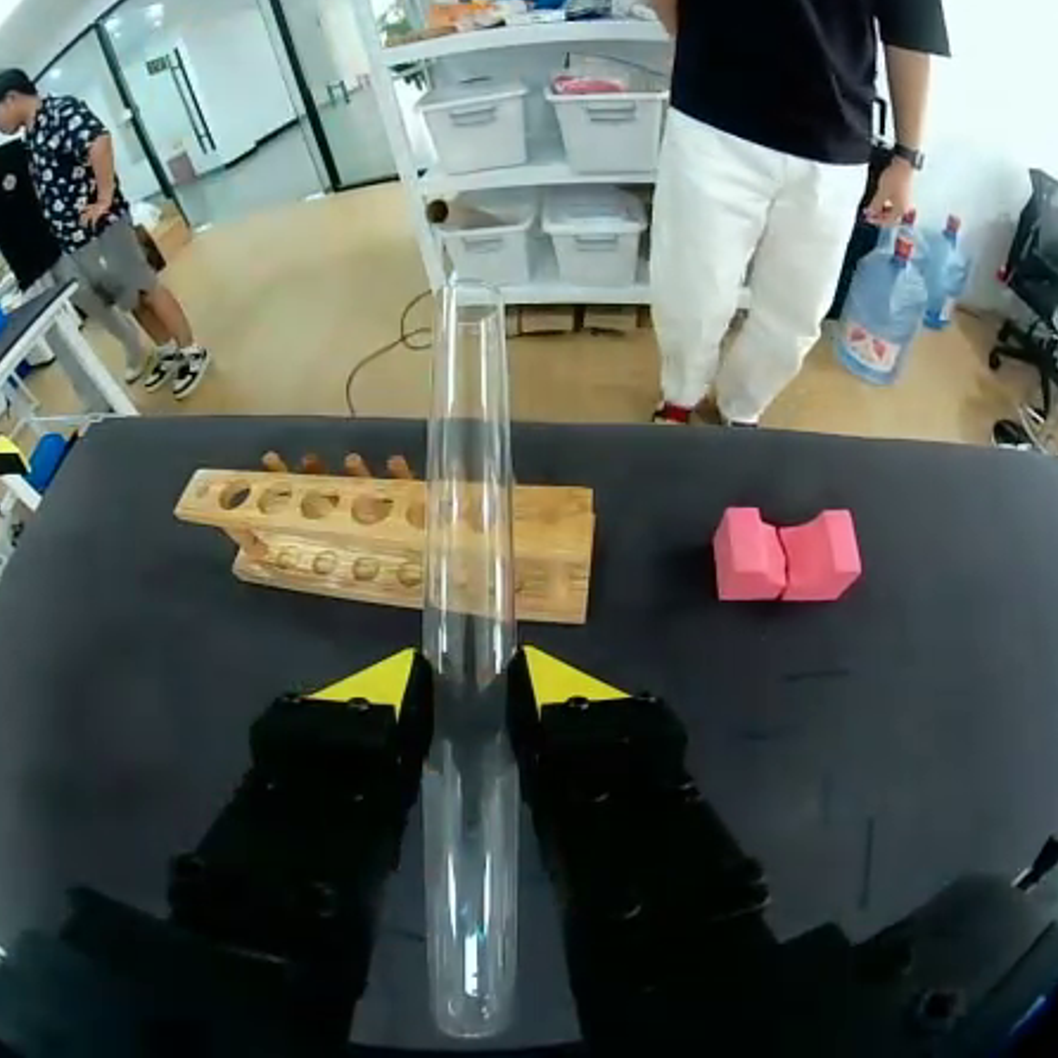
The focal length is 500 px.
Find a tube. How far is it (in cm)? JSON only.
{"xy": [470, 795], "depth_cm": 9.0}
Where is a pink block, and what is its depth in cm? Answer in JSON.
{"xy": [748, 553], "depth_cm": 24.2}
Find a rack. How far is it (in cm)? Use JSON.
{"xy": [544, 169], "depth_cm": 117.3}
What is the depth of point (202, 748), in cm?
25.1
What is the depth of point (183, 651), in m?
0.297
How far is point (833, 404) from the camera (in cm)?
124.4
